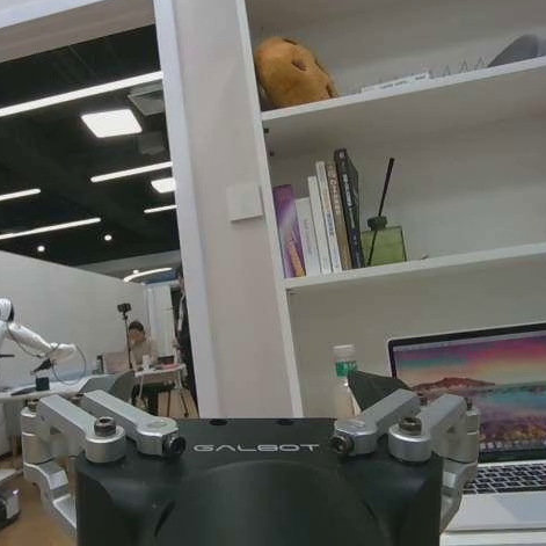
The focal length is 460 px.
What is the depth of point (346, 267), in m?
0.91
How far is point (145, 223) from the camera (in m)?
6.65
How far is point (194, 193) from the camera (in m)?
1.18
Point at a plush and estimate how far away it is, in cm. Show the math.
Location: (292, 79)
Endpoints: (257, 76), (319, 64)
Apparent span = sqrt((319 - 257)**2 + (76 - 64)**2) = 63 px
Actual span ~ 13.7 cm
Depth = focal length * actual span / apparent span = 460 * 13.7 / 63 = 100.0 cm
